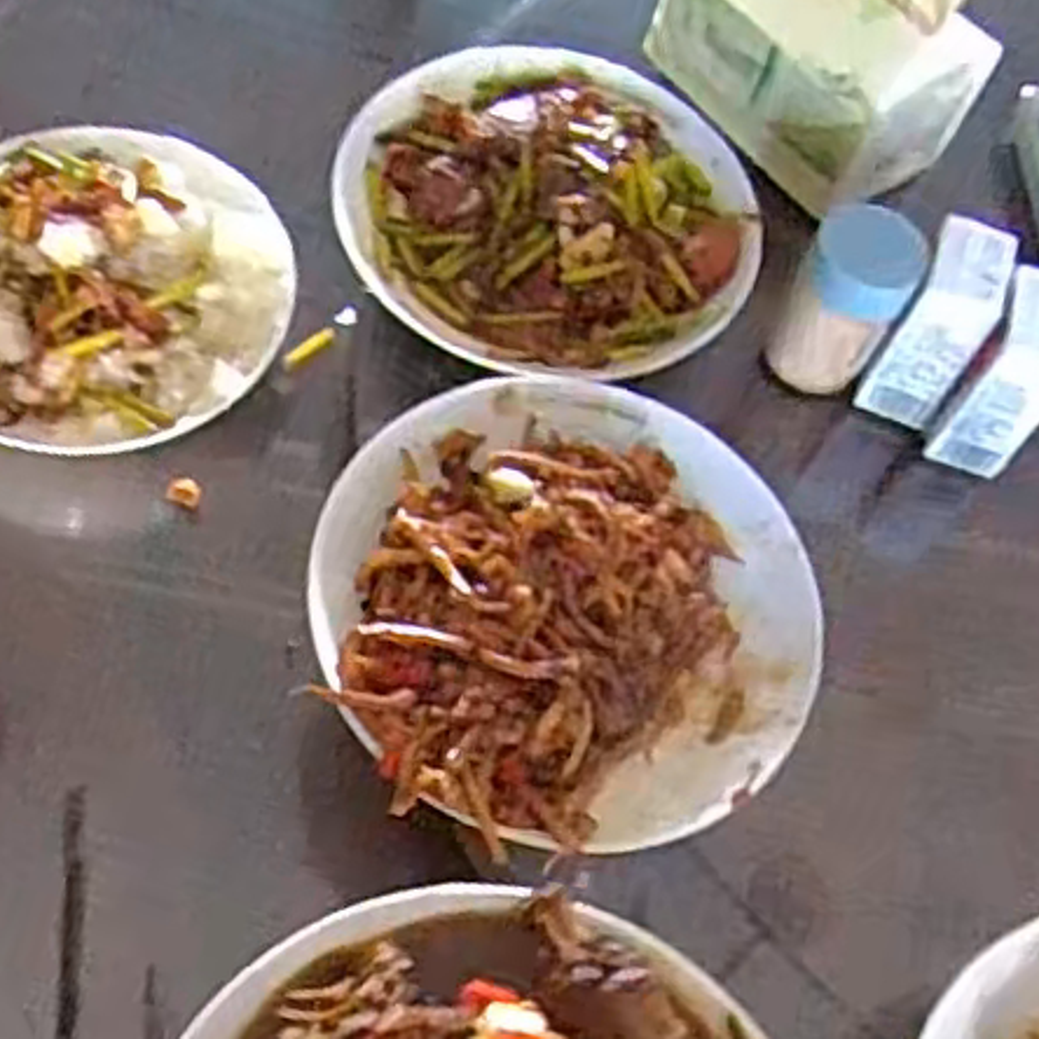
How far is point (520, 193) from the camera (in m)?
0.613
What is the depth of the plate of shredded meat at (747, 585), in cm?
52.8
